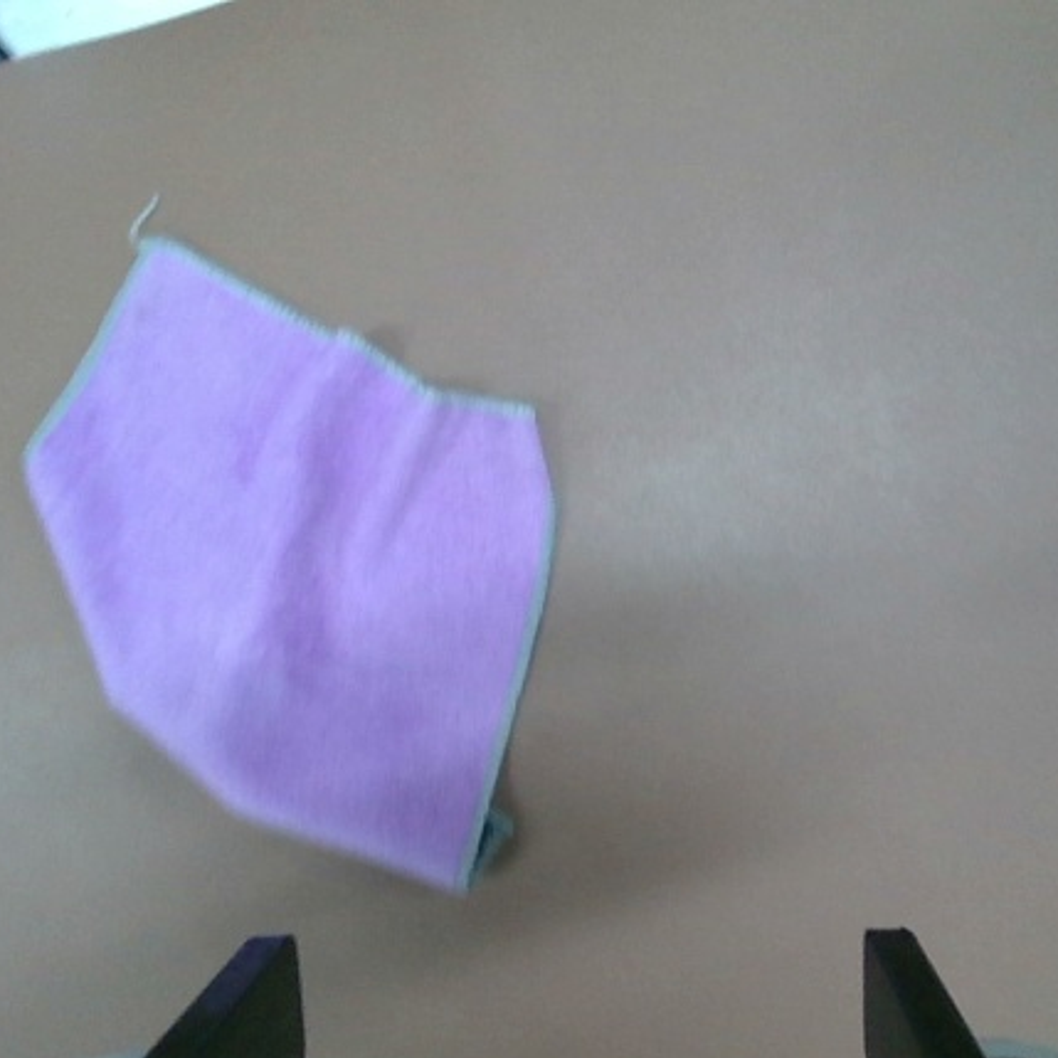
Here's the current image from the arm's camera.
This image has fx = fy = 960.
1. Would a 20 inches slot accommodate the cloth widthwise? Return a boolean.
True
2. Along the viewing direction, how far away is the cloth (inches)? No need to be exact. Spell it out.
Fifteen inches
